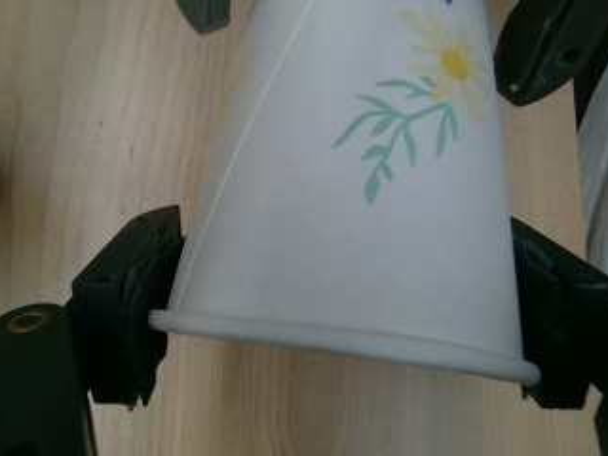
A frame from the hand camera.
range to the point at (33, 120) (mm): 159
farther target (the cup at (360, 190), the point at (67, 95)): point at (67, 95)
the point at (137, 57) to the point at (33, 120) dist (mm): 50
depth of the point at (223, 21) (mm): 96
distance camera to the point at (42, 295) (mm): 149
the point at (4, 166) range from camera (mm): 154
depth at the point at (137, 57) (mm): 171
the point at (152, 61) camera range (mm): 172
